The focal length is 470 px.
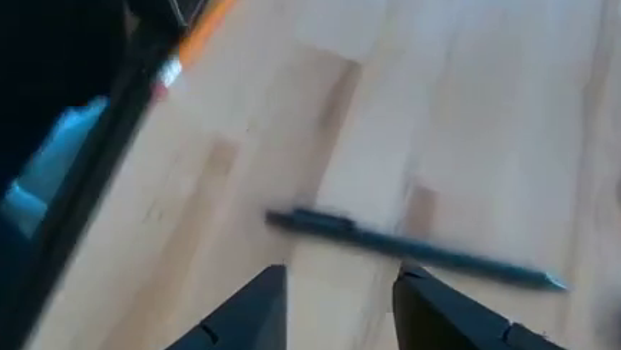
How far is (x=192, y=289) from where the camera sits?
20.5 cm

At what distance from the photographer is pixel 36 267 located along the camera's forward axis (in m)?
0.206

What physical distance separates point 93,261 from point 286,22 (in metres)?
0.160

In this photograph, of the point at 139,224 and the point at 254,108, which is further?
the point at 254,108

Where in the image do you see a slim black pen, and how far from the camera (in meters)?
(418,248), 0.217 meters

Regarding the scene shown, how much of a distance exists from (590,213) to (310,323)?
0.507 ft

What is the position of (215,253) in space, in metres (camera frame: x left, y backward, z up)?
(0.043, -0.212, -0.036)

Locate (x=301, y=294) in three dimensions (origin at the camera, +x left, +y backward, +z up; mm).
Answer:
(4, -206, -54)

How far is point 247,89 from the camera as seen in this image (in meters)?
0.246

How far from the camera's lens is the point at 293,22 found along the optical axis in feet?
0.871

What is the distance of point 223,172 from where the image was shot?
22.8 cm

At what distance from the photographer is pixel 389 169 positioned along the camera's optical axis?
0.237 m

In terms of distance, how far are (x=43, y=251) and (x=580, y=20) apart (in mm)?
318

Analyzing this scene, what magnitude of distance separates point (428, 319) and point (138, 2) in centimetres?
20.3

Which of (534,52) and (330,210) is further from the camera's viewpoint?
(534,52)

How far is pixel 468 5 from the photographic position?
0.282 meters

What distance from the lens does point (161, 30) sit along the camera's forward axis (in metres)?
0.239
